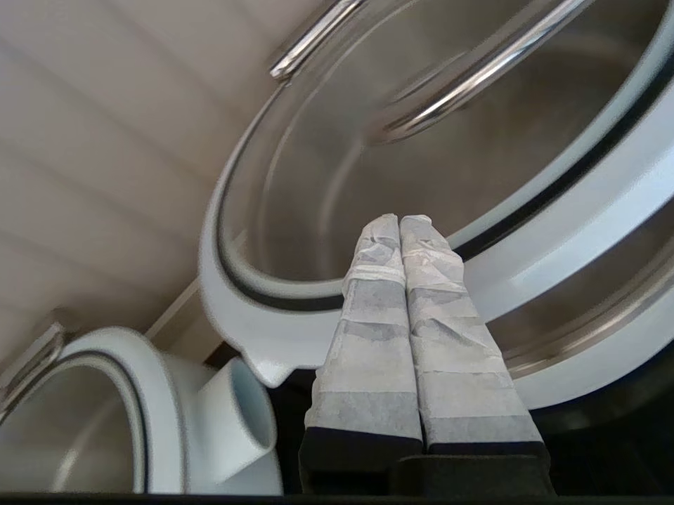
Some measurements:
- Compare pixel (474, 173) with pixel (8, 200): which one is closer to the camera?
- Pixel (474, 173)
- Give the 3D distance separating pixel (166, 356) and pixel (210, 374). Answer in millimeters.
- About 51mm
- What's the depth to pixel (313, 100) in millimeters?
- About 413mm
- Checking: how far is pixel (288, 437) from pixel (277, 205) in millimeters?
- About 202mm
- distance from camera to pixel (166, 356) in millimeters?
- About 384mm
